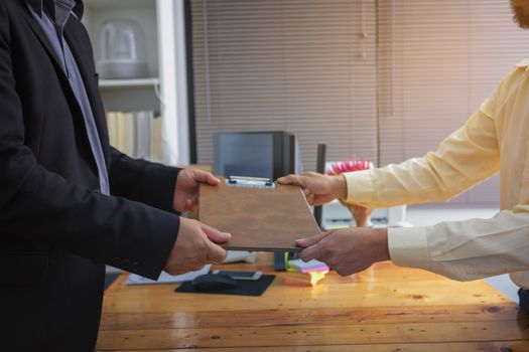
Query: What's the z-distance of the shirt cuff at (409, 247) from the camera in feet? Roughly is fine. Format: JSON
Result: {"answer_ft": 4}
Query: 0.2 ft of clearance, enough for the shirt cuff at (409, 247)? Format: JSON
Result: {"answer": false}
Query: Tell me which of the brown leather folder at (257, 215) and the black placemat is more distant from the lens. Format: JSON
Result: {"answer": "black placemat"}
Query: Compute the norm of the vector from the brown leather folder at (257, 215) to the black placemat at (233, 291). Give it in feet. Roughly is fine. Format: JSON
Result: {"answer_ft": 1}
